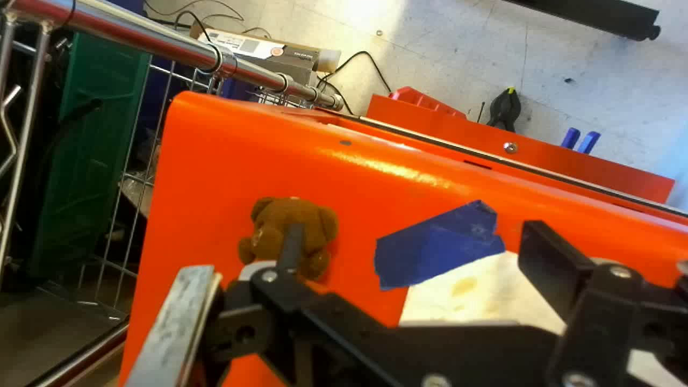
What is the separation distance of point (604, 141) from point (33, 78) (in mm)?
1132

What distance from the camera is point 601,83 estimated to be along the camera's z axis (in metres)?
0.972

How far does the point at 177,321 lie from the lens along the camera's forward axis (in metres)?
0.096

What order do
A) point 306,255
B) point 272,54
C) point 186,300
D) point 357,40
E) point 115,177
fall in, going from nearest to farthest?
point 186,300, point 306,255, point 115,177, point 272,54, point 357,40

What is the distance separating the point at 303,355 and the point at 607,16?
1.112m

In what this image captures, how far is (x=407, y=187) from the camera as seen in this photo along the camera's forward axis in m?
0.186

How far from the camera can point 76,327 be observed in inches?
18.63

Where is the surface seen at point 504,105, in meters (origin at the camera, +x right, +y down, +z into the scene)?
(0.406, -0.225, 0.995)

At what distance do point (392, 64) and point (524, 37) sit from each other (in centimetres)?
33.3

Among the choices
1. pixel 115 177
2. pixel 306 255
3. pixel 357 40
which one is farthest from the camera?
pixel 357 40

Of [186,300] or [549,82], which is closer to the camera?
[186,300]

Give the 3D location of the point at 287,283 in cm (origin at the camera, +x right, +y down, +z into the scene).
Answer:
(-1.6, 2.5, 11.3)

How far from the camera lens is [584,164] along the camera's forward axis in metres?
0.649

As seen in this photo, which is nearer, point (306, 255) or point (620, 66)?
point (306, 255)

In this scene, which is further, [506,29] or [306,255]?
[506,29]

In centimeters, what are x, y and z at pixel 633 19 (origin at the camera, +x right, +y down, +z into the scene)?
(66.0, -39.9, 89.9)

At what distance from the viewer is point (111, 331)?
420 mm

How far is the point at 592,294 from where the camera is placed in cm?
9.9

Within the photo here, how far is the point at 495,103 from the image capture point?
1013mm

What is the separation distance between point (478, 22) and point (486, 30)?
30 millimetres

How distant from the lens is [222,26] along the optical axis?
111.9 centimetres

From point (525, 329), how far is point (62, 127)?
40.8cm

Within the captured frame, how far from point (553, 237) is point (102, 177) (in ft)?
1.561
